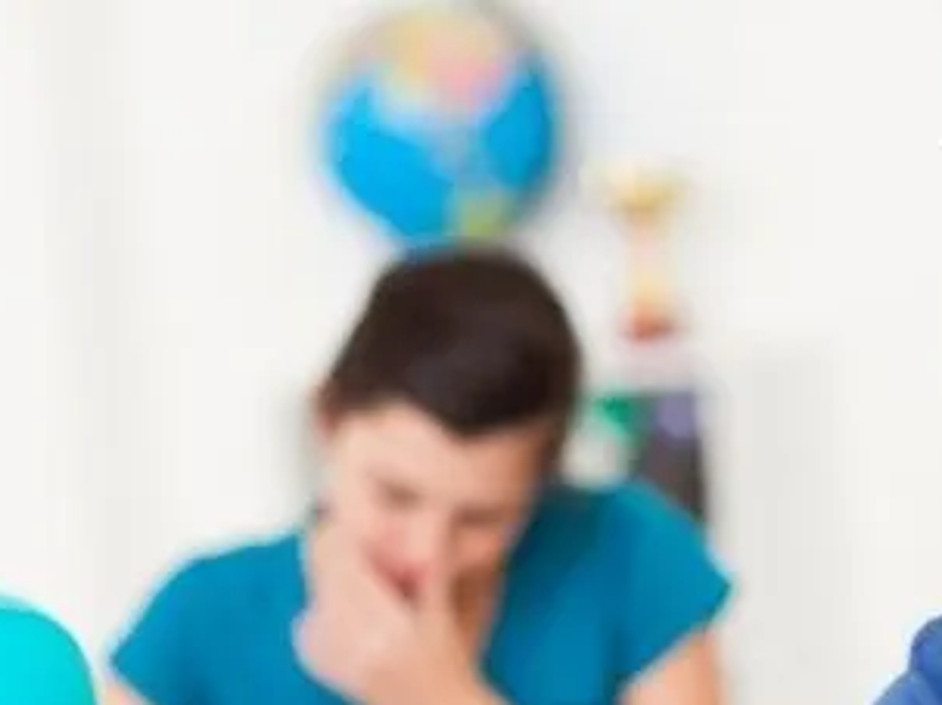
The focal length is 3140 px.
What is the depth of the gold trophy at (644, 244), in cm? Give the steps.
Edges: (644, 167), (644, 343)
Actual size ~ 25.6 cm
Size in pixels = 343 - 167 = 176 px
Distance = focal length * actual size / size in pixels = 3140 * 25.6 / 176 = 456.7 cm
